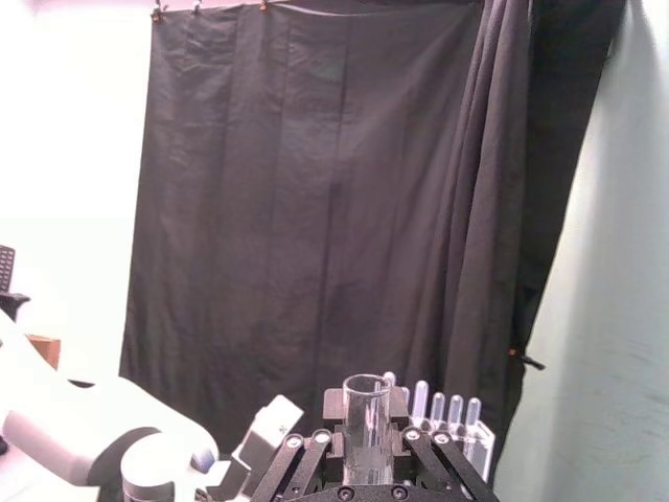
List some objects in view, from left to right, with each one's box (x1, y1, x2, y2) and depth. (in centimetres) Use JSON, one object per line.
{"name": "black office chair", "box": [0, 246, 29, 456], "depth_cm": 206.2}
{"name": "black curtain", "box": [121, 0, 605, 451], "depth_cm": 124.6}
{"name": "black curtain", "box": [493, 0, 625, 464], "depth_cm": 105.2}
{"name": "black clamp", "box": [509, 348, 546, 371], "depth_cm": 109.9}

